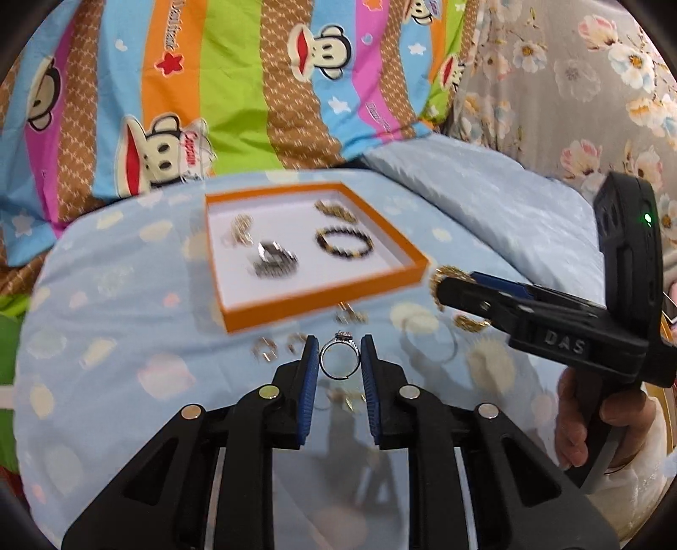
Question: In this picture, how far from the camera is the spot at (450, 425)?
Answer: 6.1 centimeters

Question: In this picture, how far from the camera is the spot at (374, 470)?
Answer: 13.7 centimeters

Question: In this picture, how far from the camera is the spot at (366, 154)?
Answer: 56.0 centimeters

Question: In this picture, how far from the camera is the spot at (551, 263)?
Answer: 32.7 centimeters

Question: In this picture, how far from the camera is the spot at (354, 459)?
Answer: 14.2 centimeters

Question: In this picture, how far from the camera is the spot at (329, 188)?
Answer: 38.7 centimeters

